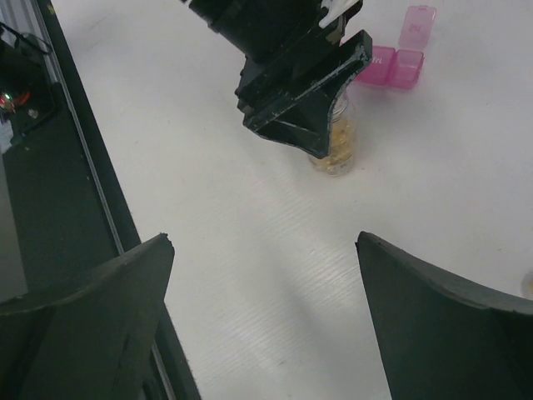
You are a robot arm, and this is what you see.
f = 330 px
sideways alignment to the pink pill organizer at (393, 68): 13.2 cm right
the bottle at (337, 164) vs the small cap at (417, 28) closer to fingers: the bottle
approach-axis distance from the jaw tips to the pink pill organizer: 24.0 cm
